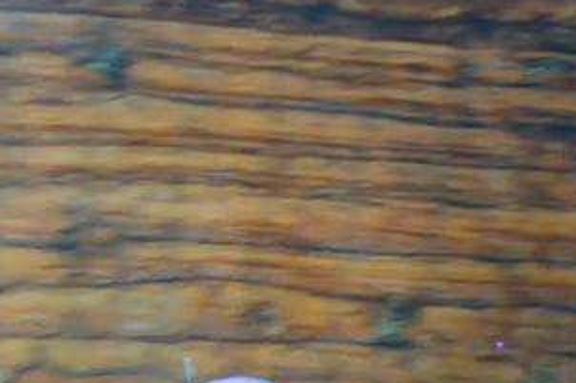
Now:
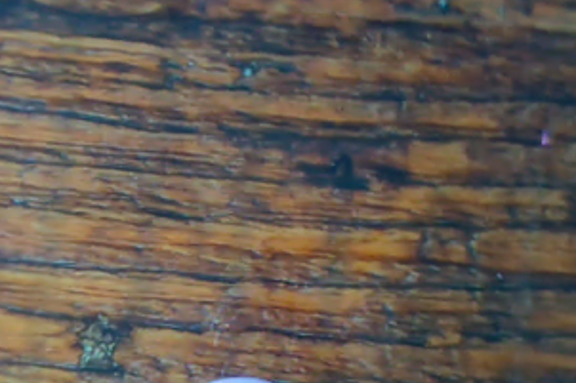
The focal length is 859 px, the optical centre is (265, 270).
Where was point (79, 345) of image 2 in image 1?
[372, 323]
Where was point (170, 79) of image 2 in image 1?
[465, 78]
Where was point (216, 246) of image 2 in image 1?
[500, 231]
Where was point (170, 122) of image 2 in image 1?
[463, 118]
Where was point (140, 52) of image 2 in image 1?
[438, 53]
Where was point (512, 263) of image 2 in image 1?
out of view
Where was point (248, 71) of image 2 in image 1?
[537, 69]
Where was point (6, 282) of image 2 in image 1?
[309, 268]
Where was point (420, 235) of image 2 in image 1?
out of view
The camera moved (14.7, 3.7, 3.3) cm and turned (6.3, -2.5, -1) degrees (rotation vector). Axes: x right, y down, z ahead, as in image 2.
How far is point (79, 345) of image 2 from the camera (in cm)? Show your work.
Match in image 1: (372, 323)
Lens distortion: small
Corrected for the turn = (372, 323) rotated by (-6.3, 2.5, 1) degrees = (410, 422)
Parallax in x = 410 − 79 = 331 px
Pixels from centre = 410 − 265 = 145 px
Depth = (focal length × move right − pixels from centre × move ahead) ÷ parallax = (859 × 14.7 − 145 × 3.3) ÷ 331 = (12627.3 − 478.5) ÷ 331 = 12148.8 ÷ 331 = 36.7 cm
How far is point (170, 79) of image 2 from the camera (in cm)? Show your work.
Match in image 1: (465, 78)
Lens distortion: small
Corrected for the turn = (465, 78) rotated by (-6.3, 2.5, 1) degrees = (503, 177)
Parallax in x = 503 − 170 = 333 px
Pixels from centre = 503 − 265 = 238 px
Depth = (focal length × move right − pixels from centre × move ahead) ÷ parallax = (859 × 14.7 − 238 × 3.3) ÷ 333 = (12627.3 − 785.4) ÷ 333 = 11841.9 ÷ 333 = 35.6 cm
